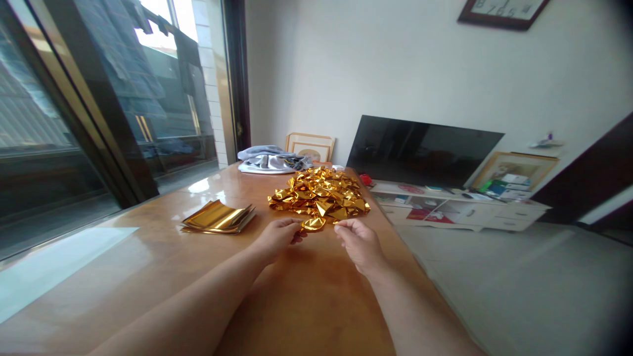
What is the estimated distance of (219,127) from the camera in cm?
134.6

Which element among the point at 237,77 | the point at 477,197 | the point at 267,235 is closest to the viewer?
the point at 267,235

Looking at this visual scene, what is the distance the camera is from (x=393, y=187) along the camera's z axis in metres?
1.620

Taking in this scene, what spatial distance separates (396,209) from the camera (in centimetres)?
155.1

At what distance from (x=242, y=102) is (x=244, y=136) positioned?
1.102 ft

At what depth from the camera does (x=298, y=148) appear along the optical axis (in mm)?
1635

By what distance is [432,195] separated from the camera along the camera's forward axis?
154.7cm

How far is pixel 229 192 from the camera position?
169.3 centimetres

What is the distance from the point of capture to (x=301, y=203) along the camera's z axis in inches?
20.79

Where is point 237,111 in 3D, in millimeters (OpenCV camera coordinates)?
(-625, -732, 1225)

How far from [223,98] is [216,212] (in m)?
1.243

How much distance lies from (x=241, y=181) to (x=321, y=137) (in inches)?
39.48

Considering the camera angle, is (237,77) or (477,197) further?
(477,197)

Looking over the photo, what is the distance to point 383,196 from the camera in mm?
1658

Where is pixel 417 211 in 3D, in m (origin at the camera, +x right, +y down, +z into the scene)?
(1.187, 0.458, 1.891)

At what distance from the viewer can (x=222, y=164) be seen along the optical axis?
1.564 meters

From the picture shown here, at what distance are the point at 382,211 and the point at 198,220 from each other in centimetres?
62.9

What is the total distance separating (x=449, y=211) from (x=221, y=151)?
254.2 centimetres

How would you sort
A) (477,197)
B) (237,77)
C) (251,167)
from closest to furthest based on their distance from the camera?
(251,167)
(237,77)
(477,197)

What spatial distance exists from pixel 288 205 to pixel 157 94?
208.7 cm

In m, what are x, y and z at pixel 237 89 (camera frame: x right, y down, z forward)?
(-0.587, -0.902, 1.149)

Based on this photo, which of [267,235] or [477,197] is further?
[477,197]
